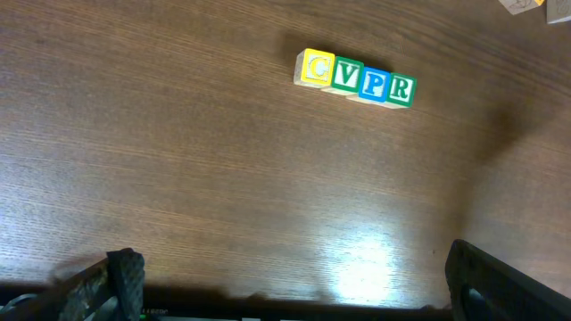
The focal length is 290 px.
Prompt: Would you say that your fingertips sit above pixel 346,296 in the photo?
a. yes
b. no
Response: a.

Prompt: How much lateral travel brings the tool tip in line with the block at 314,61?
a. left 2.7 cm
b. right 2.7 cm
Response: b.

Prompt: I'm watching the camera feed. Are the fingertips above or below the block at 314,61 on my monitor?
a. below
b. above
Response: a.

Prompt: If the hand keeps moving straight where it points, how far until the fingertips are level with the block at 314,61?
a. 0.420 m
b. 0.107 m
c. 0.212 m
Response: c.

